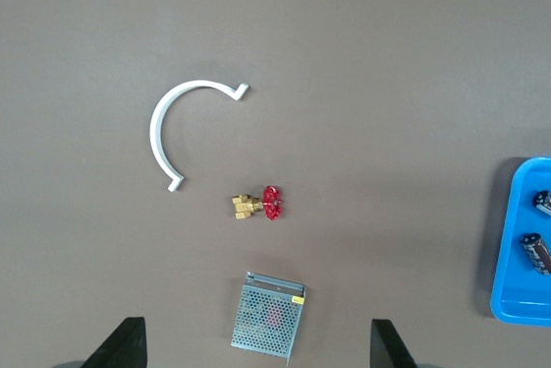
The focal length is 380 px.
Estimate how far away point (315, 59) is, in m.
0.56
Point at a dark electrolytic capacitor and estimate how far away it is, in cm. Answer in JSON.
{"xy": [532, 243], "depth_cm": 57.2}
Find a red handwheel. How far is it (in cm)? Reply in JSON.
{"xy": [271, 201], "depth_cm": 56.6}
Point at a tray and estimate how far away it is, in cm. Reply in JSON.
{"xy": [526, 297], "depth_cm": 61.6}
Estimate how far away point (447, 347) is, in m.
0.64
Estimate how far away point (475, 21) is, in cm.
54.4
